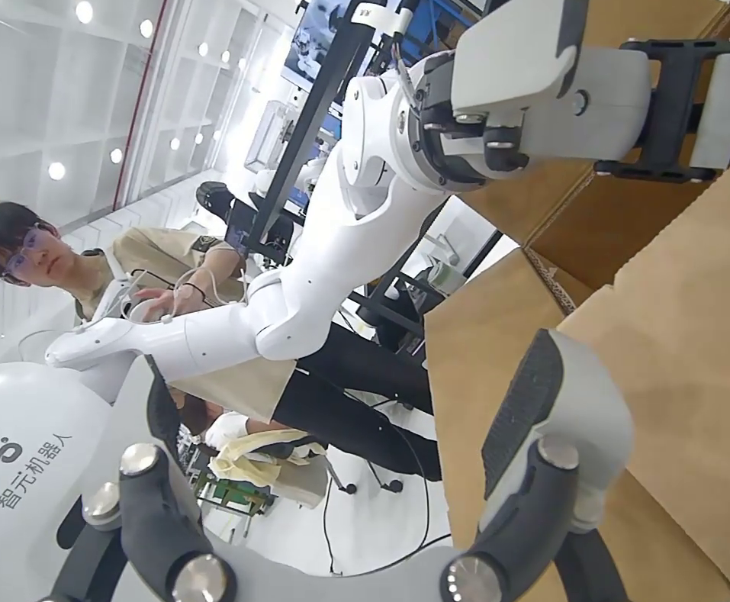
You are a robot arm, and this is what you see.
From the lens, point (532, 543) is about 6.0 centimeters away.
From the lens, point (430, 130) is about 19.3 centimeters away.
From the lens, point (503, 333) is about 29.7 centimeters away.
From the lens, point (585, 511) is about 7.0 centimeters away.
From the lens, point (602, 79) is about 13.5 centimeters away.
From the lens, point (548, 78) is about 9.7 centimeters away.
